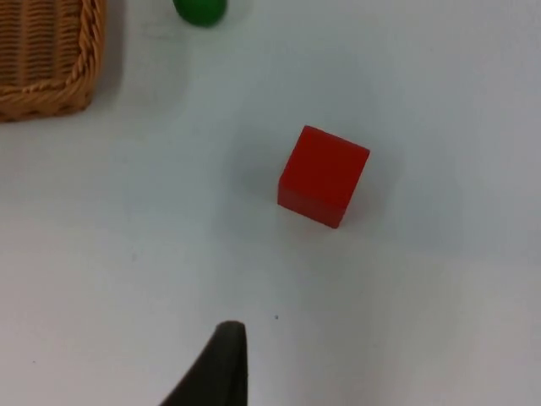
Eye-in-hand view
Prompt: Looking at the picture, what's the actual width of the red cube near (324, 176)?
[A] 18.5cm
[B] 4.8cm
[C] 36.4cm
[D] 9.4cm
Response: B

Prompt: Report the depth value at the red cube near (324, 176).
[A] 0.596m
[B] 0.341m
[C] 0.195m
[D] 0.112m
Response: B

